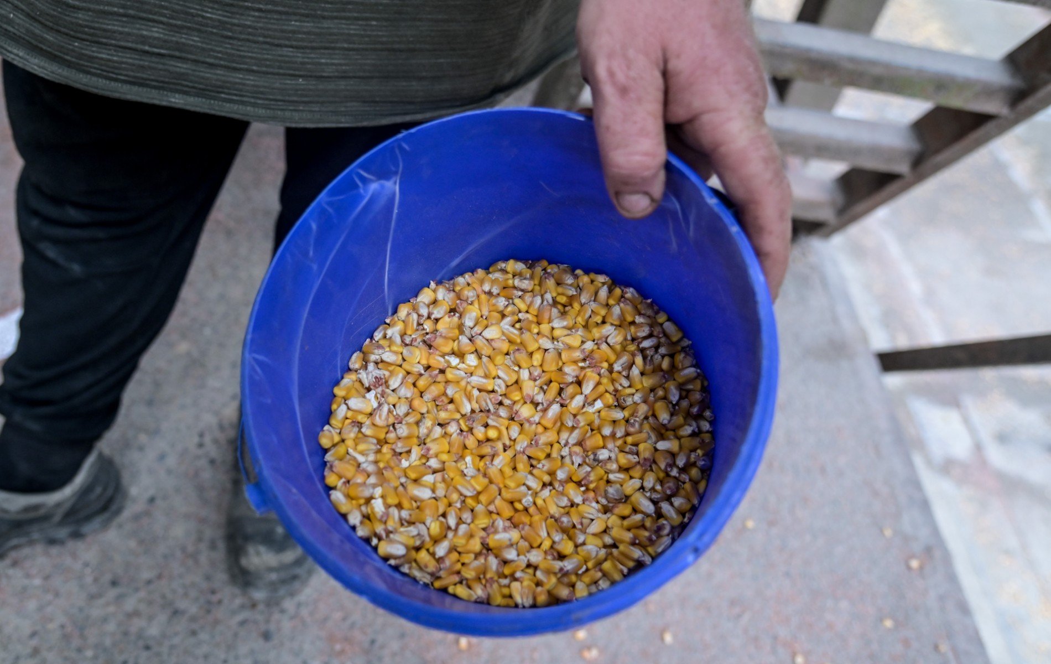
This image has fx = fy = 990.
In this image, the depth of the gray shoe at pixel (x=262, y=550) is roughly 1.083 m.
